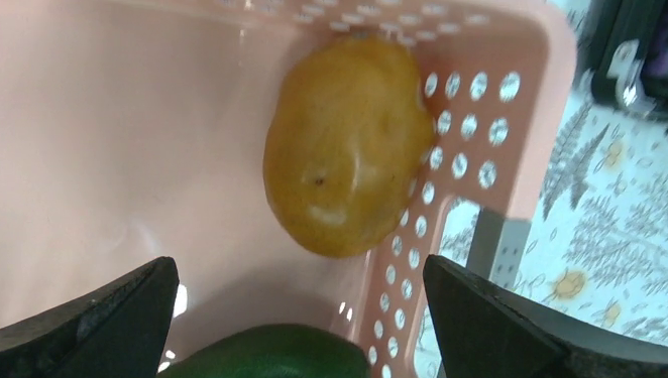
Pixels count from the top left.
how far away is the surface at <654, 86> from the camera in this shot
(Unit: centimetres)
20.8

Please report the distance between the lens and the surface at <53, 74>. (Unit: centimetres)
16.8

Along the viewing direction, how far away is the surface at <285, 256>? (Unit: centimetres)
21.4

What depth does the camera see the surface at <3, 262> at? (Unit: centimetres)
17.7

